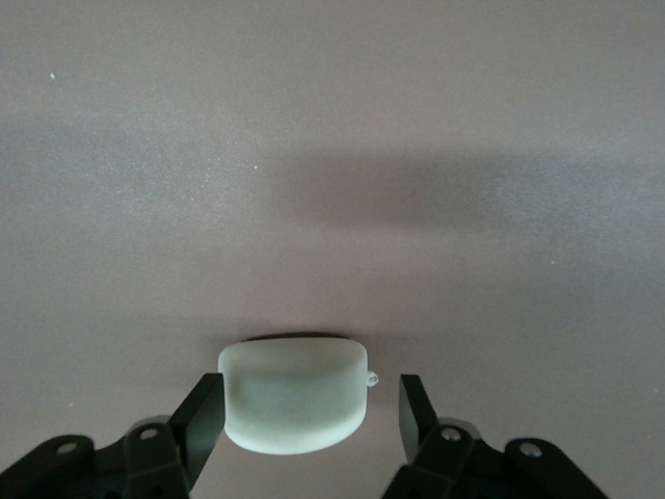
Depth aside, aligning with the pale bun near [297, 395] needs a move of 0.1 inches left and 0.5 inches up.
